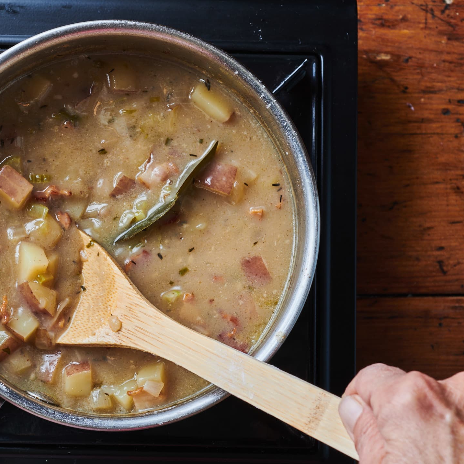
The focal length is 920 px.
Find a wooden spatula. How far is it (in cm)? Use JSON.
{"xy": [194, 350], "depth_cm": 45.6}
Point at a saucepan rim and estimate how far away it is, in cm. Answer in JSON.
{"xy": [48, 54], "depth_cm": 48.6}
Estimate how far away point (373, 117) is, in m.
0.58
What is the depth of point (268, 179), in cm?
49.5
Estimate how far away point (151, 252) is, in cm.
49.0
